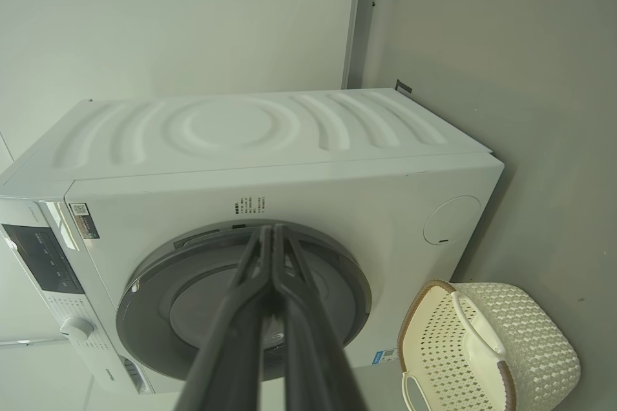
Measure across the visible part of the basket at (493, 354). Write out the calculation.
Actual size ≈ 30.3 cm
Endpoints: (398, 354), (575, 354)
Apparent size = 575 - 398 = 177 px
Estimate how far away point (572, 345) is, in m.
0.438
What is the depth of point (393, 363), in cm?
103.4
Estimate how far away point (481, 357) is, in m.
0.616
